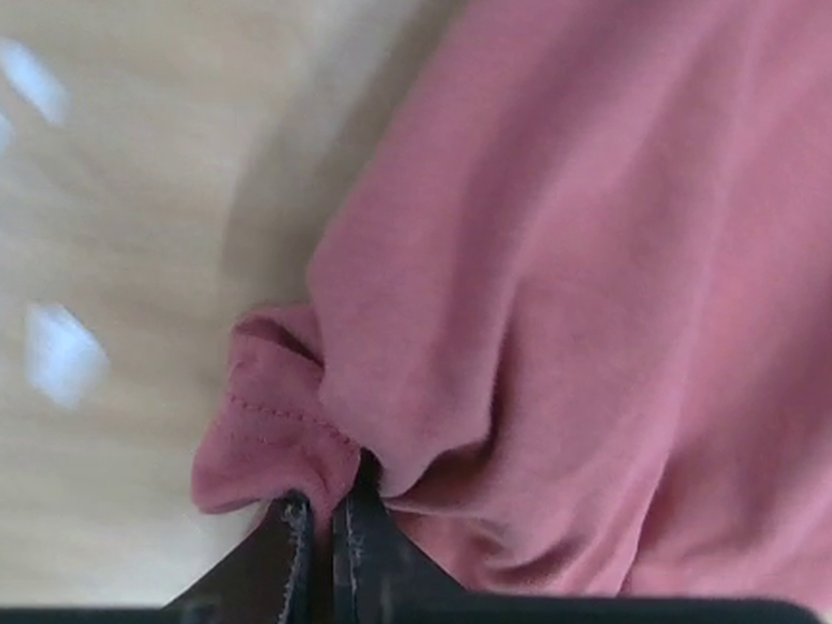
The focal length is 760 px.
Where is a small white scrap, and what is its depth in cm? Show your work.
Pixel: (68, 361)
Opposite edges: (28, 330), (93, 384)
Apparent size = √((93 - 28)² + (384 - 330)²) = 85 px
True size ≈ 1.4 cm
Depth = focal length · true size / apparent size = 760 · 1.4 / 85 = 12.5 cm
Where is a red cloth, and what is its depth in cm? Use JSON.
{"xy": [628, 322], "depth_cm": 13.7}
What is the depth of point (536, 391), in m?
0.14
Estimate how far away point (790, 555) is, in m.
0.17
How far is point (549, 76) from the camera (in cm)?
12.1
